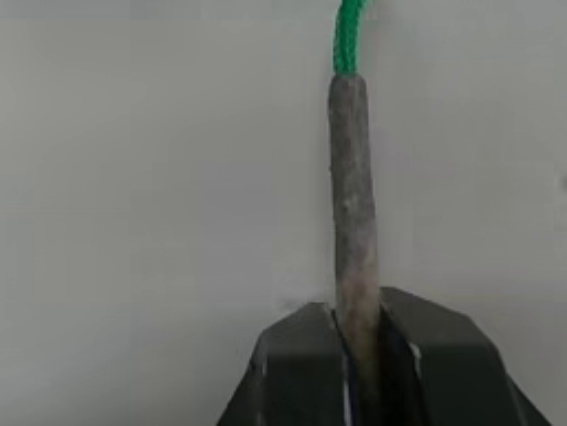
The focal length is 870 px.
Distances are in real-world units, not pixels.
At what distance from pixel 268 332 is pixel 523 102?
0.05 meters

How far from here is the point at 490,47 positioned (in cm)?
10.7

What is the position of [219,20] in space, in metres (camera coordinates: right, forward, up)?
(-0.008, 0.107, 0.023)

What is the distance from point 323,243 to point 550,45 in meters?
0.04

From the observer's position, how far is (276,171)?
104 mm

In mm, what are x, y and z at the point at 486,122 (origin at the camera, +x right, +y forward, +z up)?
(24, 105, 11)

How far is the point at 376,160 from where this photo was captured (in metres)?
0.10

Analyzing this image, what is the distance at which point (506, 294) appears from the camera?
3.96 inches

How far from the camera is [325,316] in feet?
0.28

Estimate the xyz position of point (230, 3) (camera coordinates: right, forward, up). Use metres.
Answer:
(-0.007, 0.108, 0.026)

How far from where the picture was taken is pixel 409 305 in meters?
0.09

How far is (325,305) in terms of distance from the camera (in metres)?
0.09

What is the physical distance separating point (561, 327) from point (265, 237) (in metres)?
0.04

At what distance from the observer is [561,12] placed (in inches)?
4.27

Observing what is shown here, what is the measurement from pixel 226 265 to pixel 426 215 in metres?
0.02

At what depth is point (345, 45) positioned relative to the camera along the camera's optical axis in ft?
0.35

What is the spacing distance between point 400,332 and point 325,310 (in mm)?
11
